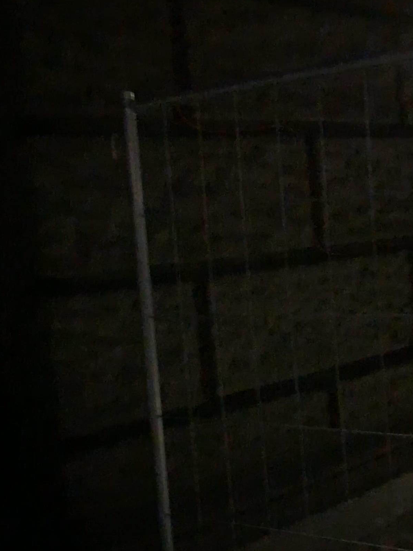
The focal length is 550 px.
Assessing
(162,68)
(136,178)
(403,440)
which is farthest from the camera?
(403,440)

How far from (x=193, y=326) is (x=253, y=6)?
1.23m

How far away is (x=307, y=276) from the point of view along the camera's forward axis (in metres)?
2.26

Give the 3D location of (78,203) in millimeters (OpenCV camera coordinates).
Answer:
(-407, -228, 1756)

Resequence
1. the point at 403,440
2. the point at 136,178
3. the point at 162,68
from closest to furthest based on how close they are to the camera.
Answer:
the point at 136,178
the point at 162,68
the point at 403,440

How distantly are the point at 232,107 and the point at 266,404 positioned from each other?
3.74 ft

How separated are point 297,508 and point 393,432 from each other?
0.64 m

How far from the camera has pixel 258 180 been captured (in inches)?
82.8

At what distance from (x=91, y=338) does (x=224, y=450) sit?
2.25ft

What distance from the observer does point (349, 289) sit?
2384 millimetres

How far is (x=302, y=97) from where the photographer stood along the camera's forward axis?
222cm

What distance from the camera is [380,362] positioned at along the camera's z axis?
255cm

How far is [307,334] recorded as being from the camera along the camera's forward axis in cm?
227

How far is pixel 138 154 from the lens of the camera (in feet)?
6.14

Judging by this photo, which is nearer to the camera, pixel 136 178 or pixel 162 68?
pixel 136 178

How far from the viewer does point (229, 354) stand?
206 centimetres

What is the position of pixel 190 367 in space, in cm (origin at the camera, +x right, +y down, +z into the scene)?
(-6, 33, 202)

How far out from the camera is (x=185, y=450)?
200 centimetres

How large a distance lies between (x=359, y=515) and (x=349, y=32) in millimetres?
2059

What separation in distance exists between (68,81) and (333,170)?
115cm

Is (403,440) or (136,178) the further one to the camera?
(403,440)

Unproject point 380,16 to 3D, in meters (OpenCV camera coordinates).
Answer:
(0.78, -1.16, 2.48)
